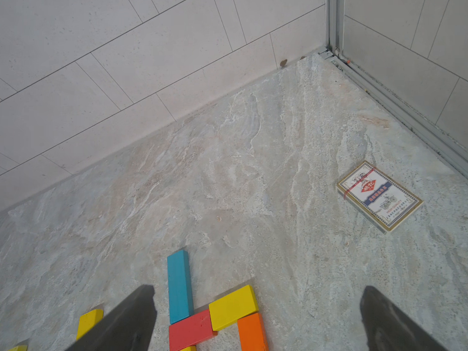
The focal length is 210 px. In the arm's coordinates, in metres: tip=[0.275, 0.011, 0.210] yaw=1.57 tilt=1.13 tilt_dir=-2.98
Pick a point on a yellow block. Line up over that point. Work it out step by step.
Yellow block: pixel (238, 304)
Spot straight below the gripper: (310, 325)
Error right in the image ~ -0.087 m
Error up in the image ~ 0.021 m
Image right, in the arm's axes = (cos(yaw), sin(yaw)) = (cos(1.57), sin(1.57)) = (0.001, 1.000)
Image up, in the arm's axes = (-sin(yaw), cos(yaw)) = (-1.000, 0.001)
Move = error right * image right + error up * image up = -0.087 * (0.001, 1.000) + 0.021 * (-1.000, 0.001) = (-0.021, -0.087) m
Target = tip + move = (0.275, 0.011) + (-0.021, -0.087) = (0.254, -0.076) m
Distance to move = sqrt((-0.021)**2 + (-0.087)**2) = 0.089 m
Lined up to begin with (within 0.02 m)? 0.089 >= 0.02, so no
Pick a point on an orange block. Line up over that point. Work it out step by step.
Orange block: pixel (252, 334)
Spot straight below the gripper: (310, 325)
Error right in the image ~ -0.067 m
Error up in the image ~ -0.009 m
Image right, in the arm's axes = (cos(yaw), sin(yaw)) = (cos(1.57), sin(1.57)) = (0.001, 1.000)
Image up, in the arm's axes = (-sin(yaw), cos(yaw)) = (-1.000, 0.001)
Move = error right * image right + error up * image up = -0.067 * (0.001, 1.000) + (-0.009) * (-1.000, 0.001) = (0.009, -0.067) m
Target = tip + move = (0.275, 0.011) + (0.009, -0.067) = (0.284, -0.056) m
Distance to move = sqrt(0.009**2 + (-0.067)**2) = 0.068 m
Lined up to begin with (within 0.02 m)? 0.068 >= 0.02, so no
